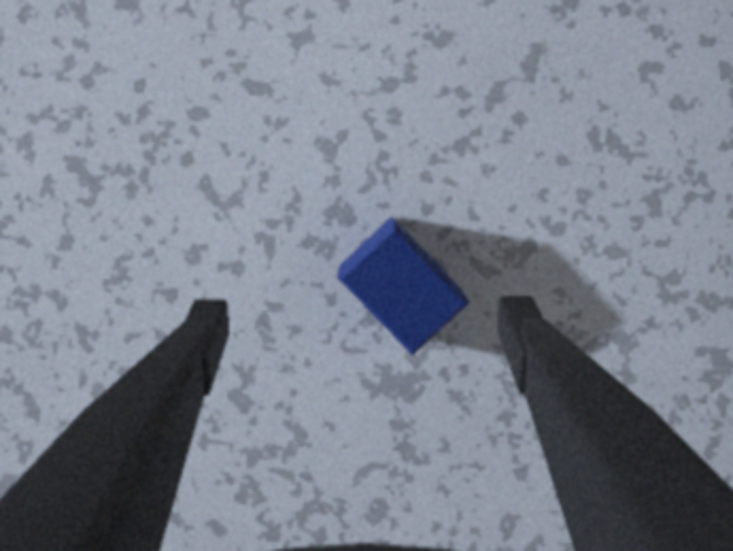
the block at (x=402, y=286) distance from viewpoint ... 23.0 centimetres.
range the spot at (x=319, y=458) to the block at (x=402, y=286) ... 7.1 centimetres.
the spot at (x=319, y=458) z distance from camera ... 26.5 centimetres.
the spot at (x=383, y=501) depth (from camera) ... 26.7 centimetres.
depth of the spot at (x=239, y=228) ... 25.2 centimetres.
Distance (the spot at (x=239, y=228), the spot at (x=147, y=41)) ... 6.7 centimetres.
